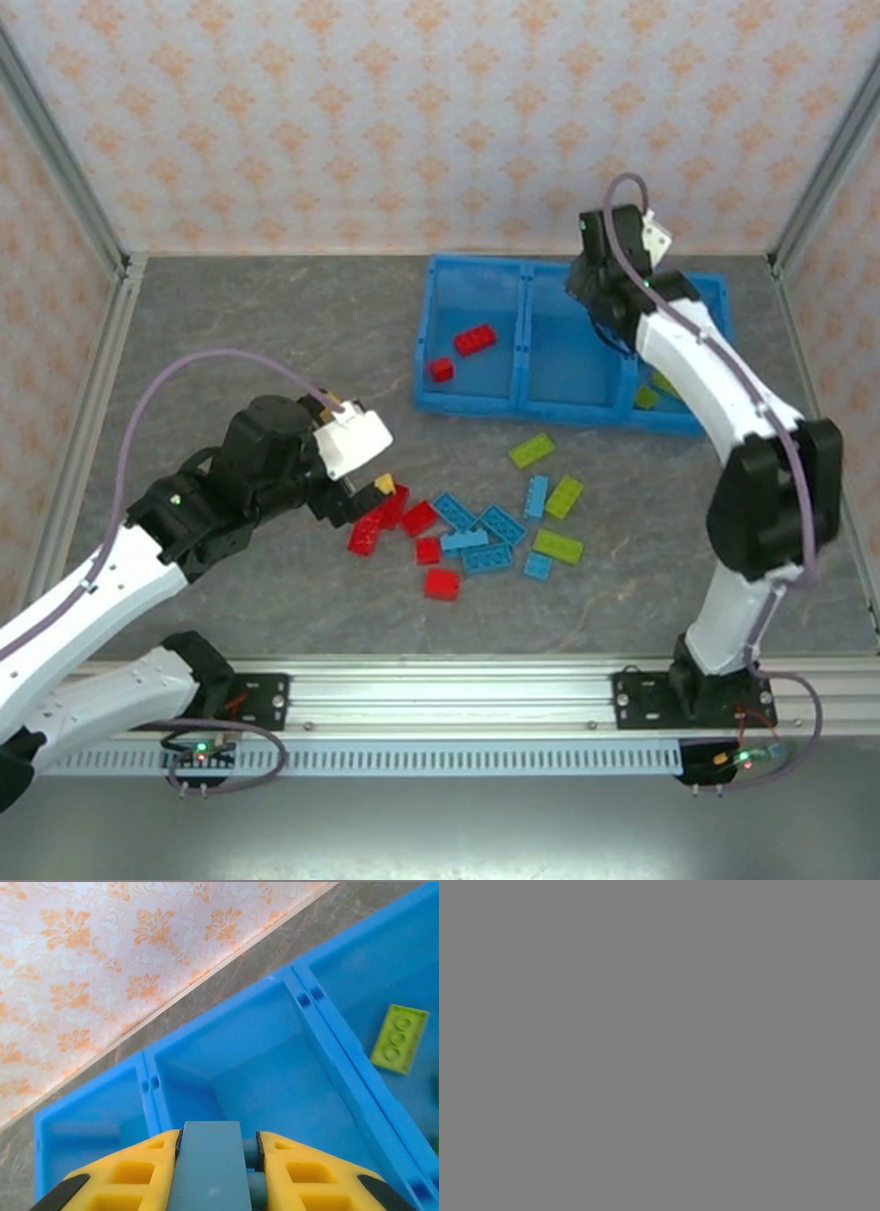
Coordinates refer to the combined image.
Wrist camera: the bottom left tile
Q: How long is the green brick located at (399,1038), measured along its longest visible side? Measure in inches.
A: 2.5 inches.
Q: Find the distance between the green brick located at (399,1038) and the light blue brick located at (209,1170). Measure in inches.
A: 10.2 inches.
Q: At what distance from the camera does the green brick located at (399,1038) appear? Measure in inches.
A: 10.1 inches.
